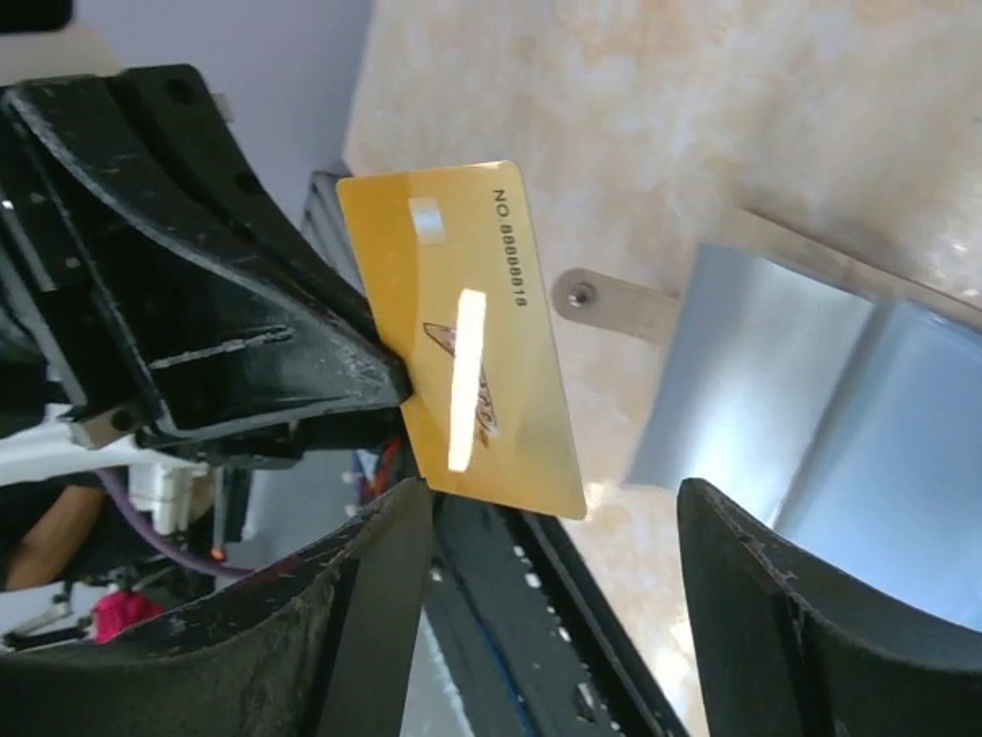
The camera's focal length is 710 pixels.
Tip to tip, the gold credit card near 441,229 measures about 8.2 centimetres.
